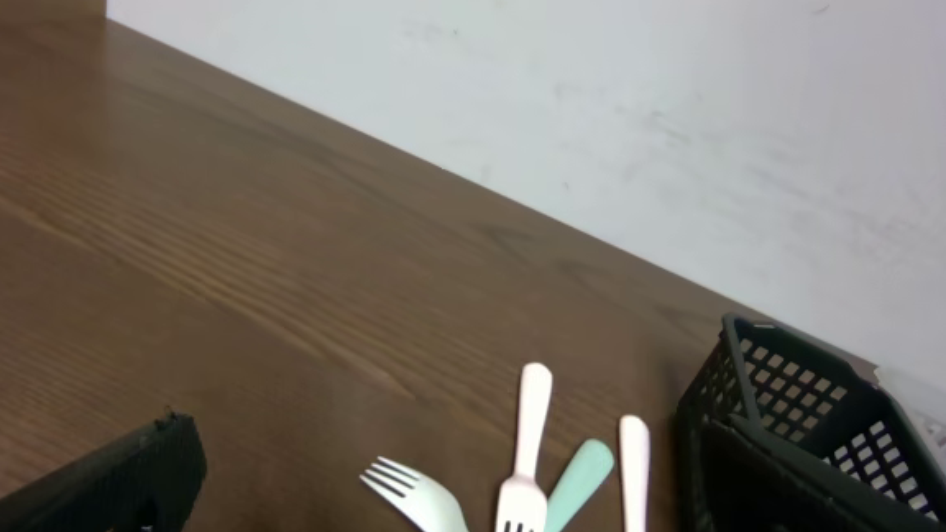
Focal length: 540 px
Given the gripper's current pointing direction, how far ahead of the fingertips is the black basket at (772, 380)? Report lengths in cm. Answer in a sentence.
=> To be level with the black basket at (772, 380), the gripper must still advance 23.0 centimetres.
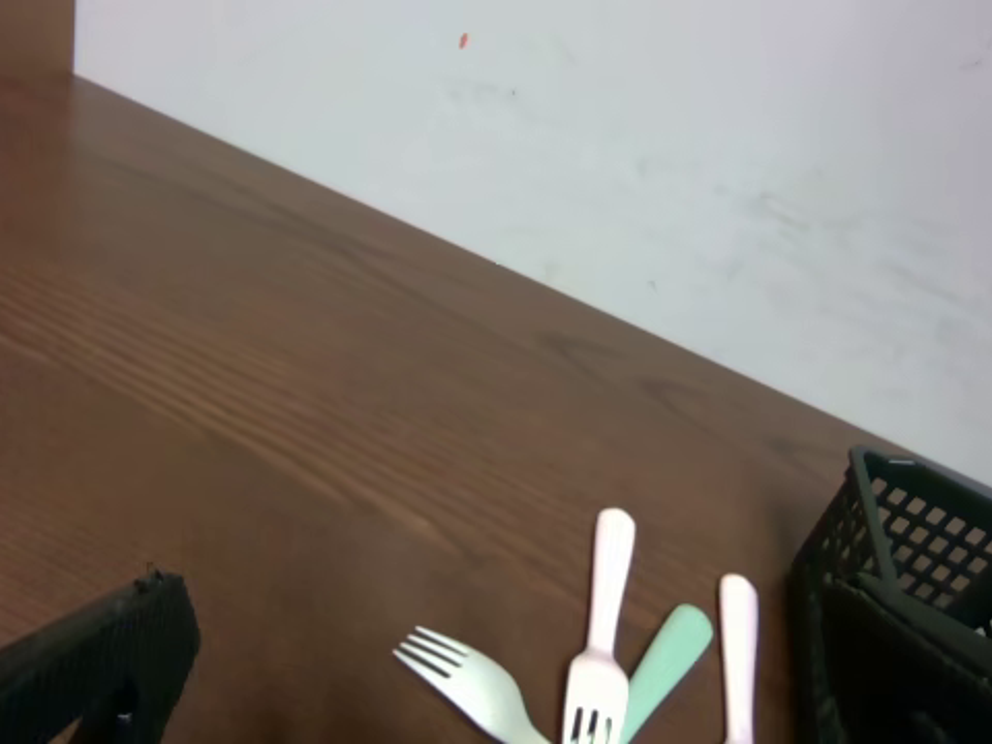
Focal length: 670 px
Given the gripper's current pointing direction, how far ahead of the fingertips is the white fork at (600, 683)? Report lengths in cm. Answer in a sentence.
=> To be level with the white fork at (600, 683), the gripper must still advance 13.8 centimetres.
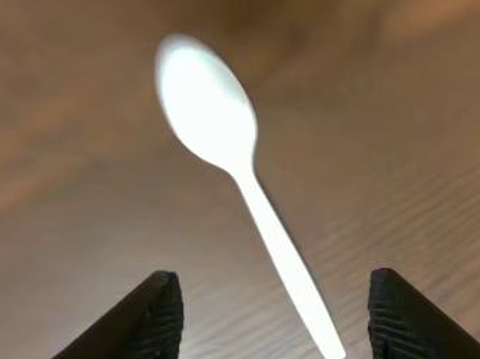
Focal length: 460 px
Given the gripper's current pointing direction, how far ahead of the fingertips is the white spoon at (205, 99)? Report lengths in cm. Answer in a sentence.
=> To be level with the white spoon at (205, 99), the gripper must still advance 12.6 centimetres.
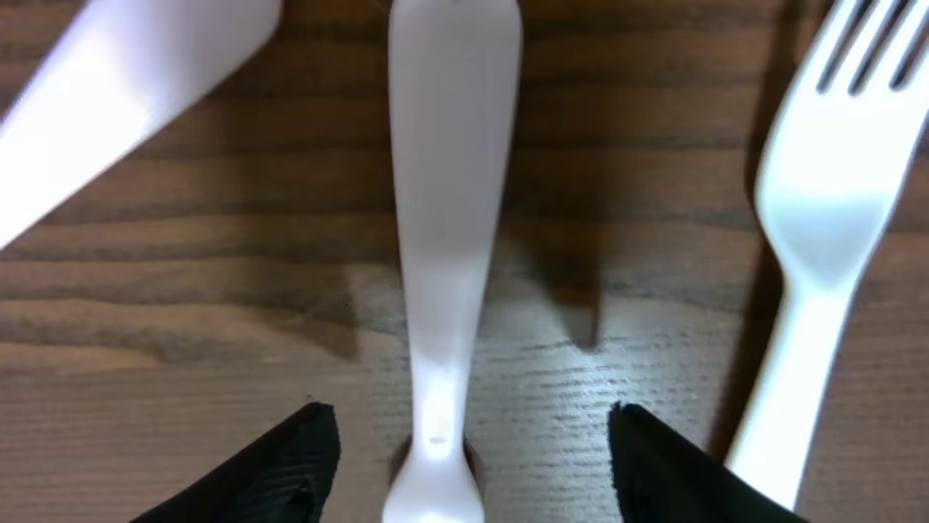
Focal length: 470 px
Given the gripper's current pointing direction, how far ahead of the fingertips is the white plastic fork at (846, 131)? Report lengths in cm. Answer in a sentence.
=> To be level with the white plastic fork at (846, 131), the gripper must still advance 1.6 centimetres.
